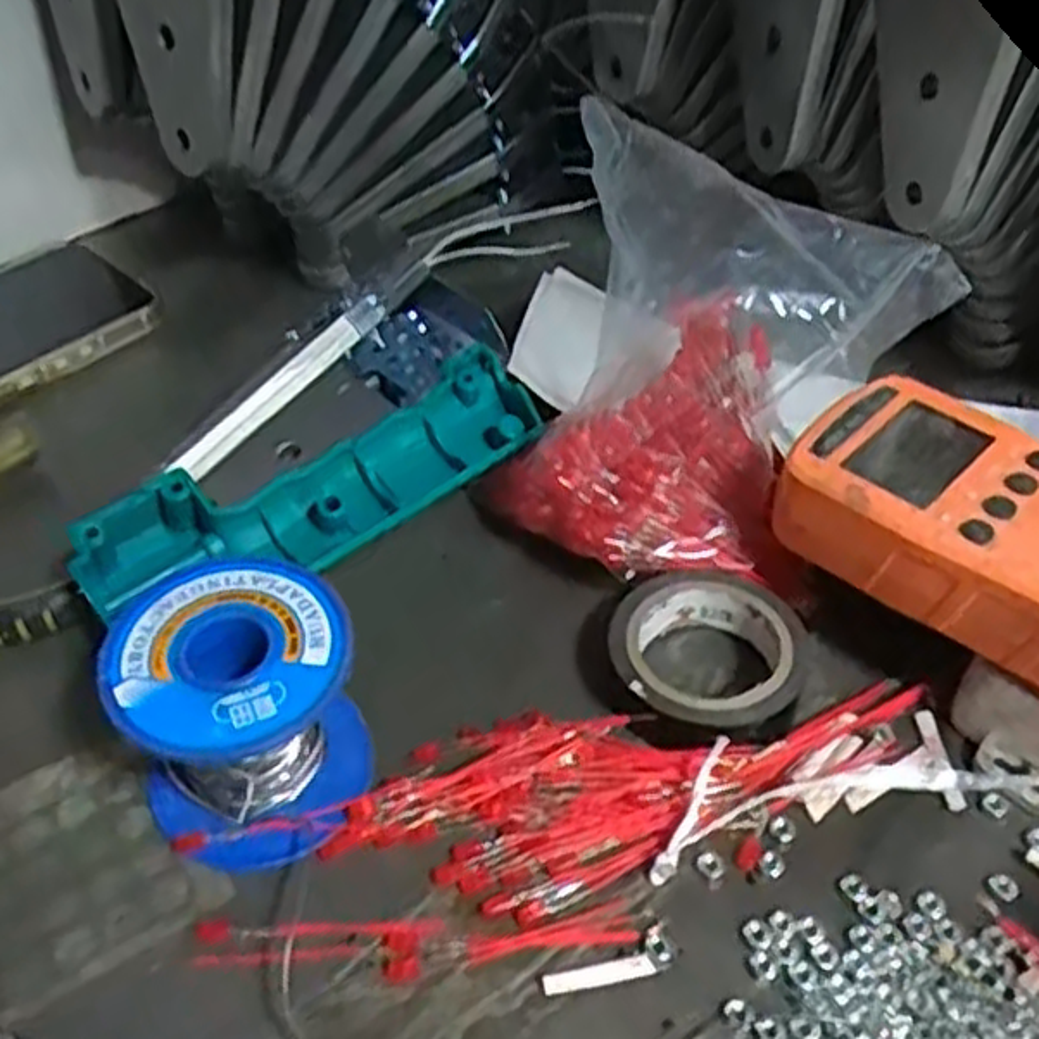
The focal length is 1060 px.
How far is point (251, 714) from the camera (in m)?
0.265
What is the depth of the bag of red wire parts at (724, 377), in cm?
35.3
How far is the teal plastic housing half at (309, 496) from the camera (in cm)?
36.5
